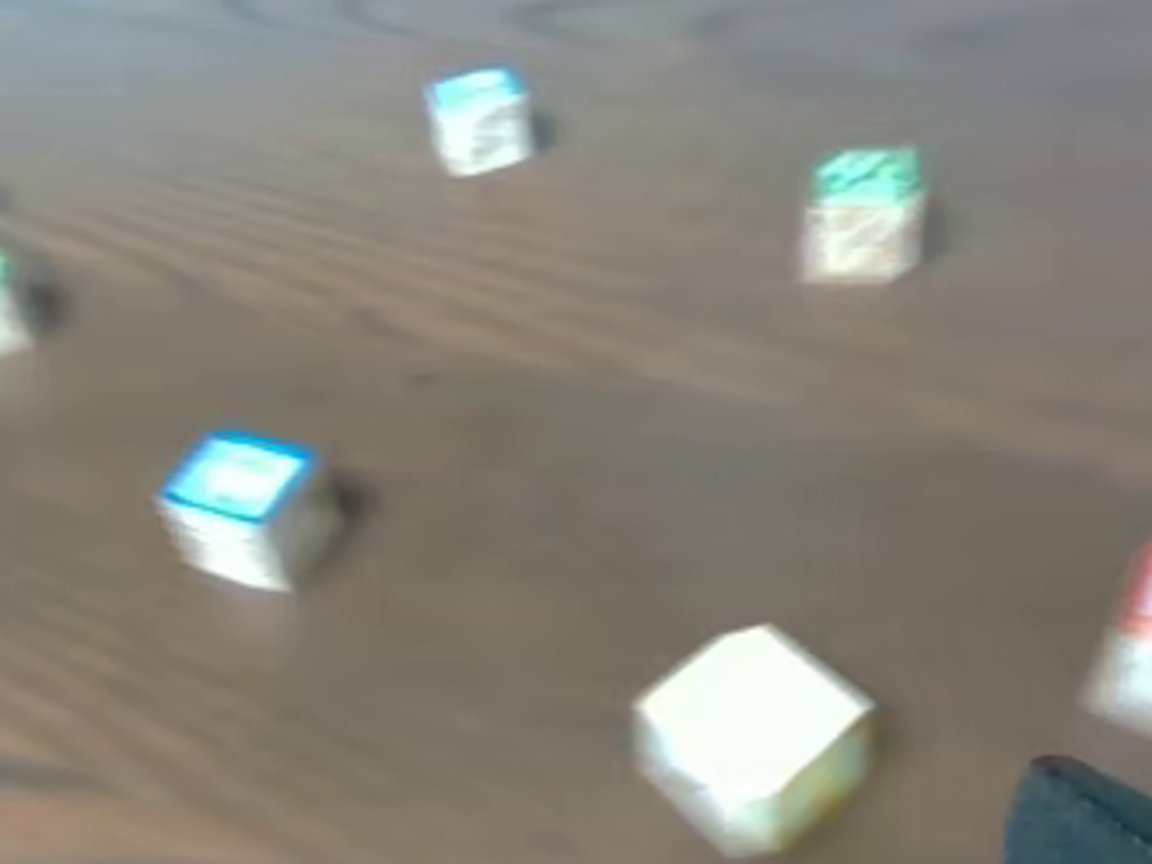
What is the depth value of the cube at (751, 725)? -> ~236 mm
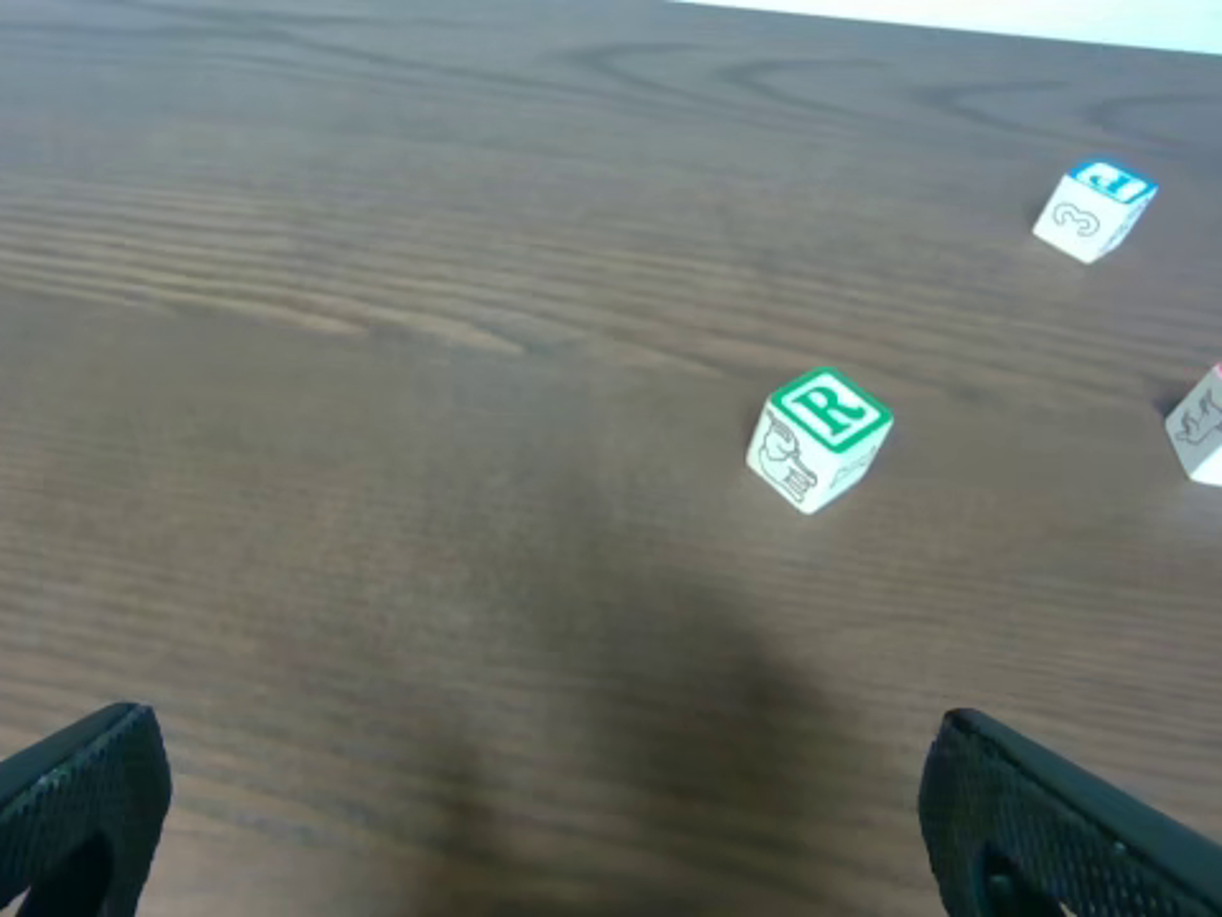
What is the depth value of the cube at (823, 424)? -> ~255 mm
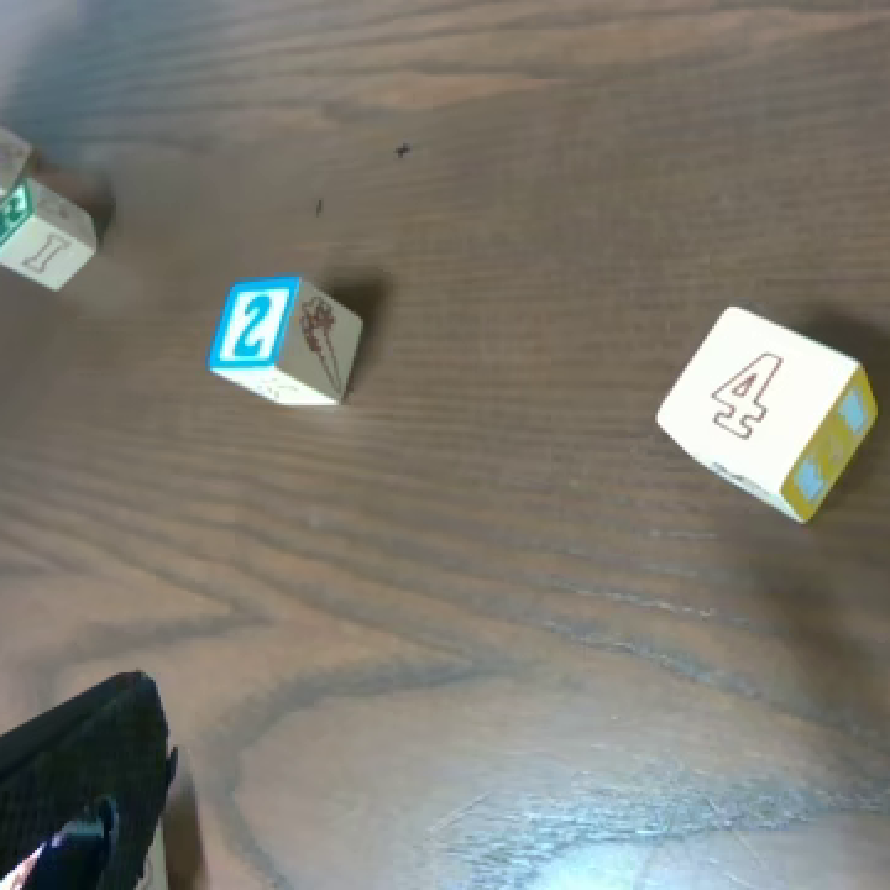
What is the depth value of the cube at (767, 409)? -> ~156 mm
